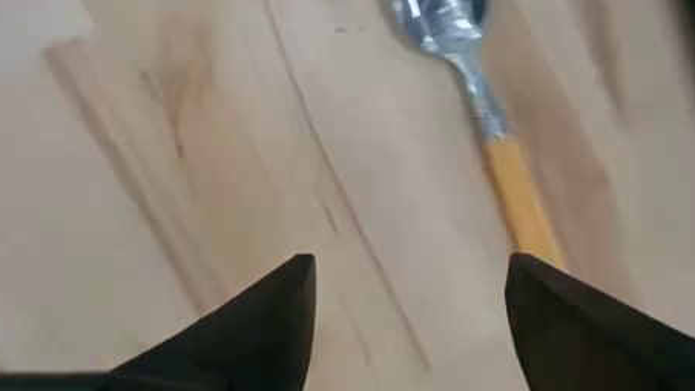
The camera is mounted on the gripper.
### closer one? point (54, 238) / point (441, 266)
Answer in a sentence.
It's point (54, 238).

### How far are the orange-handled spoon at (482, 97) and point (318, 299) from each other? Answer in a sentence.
My estimate is 4.5 in.

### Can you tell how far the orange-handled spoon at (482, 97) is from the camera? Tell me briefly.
Looks like 8.3 in.

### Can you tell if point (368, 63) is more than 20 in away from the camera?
nope

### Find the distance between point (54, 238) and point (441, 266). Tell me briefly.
Best guess: 6.2 in.

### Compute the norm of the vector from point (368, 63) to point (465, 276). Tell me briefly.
Somewhere around 4.1 in.

